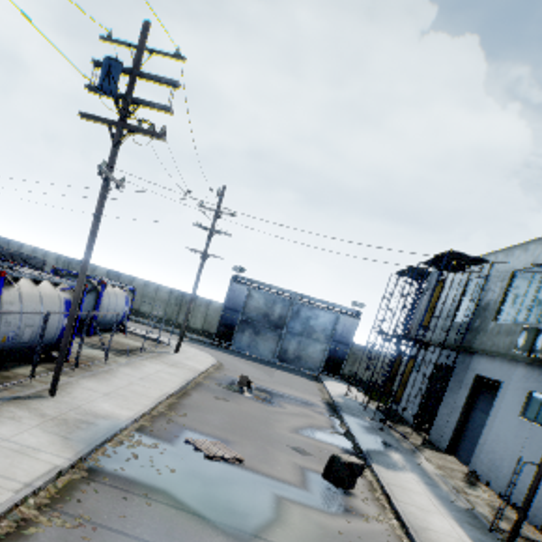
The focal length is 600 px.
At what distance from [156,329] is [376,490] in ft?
111

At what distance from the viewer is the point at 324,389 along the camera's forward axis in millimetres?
42468

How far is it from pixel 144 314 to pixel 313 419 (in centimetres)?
2934

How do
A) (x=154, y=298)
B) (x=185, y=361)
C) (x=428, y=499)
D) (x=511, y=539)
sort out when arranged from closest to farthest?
(x=511, y=539)
(x=428, y=499)
(x=185, y=361)
(x=154, y=298)

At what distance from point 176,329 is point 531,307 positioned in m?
33.3

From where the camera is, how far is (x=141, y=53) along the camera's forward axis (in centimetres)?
1634

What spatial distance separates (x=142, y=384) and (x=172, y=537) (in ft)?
42.1

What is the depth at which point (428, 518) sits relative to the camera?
1567 centimetres

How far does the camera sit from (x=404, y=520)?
14.7 metres

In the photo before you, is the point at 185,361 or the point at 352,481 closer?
the point at 352,481

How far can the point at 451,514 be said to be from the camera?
55.3ft

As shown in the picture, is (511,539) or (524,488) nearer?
(511,539)

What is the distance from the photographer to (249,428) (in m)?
20.9

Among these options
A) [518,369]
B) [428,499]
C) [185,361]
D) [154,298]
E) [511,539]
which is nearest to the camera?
[511,539]

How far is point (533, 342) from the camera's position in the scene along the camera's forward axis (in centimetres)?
2203

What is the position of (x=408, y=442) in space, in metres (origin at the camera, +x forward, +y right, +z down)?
(28.55, 6.43, 8.25)

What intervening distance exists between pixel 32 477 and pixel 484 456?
63.9ft

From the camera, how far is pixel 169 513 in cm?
1061

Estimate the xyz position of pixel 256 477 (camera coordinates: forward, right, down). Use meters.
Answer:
(15.00, -0.35, 5.41)

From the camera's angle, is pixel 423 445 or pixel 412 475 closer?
pixel 412 475

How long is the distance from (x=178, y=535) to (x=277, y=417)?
15.6m

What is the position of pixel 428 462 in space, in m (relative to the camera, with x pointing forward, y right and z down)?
(24.57, 6.39, 7.95)

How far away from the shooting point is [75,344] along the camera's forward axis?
1040 inches
